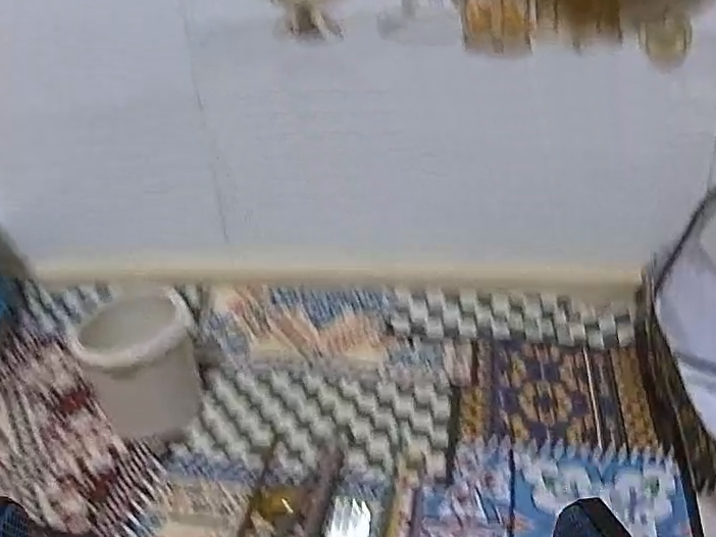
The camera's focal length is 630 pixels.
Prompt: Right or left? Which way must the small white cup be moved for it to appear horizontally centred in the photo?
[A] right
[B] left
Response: [A] right

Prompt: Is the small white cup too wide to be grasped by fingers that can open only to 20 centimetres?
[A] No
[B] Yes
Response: [A] No

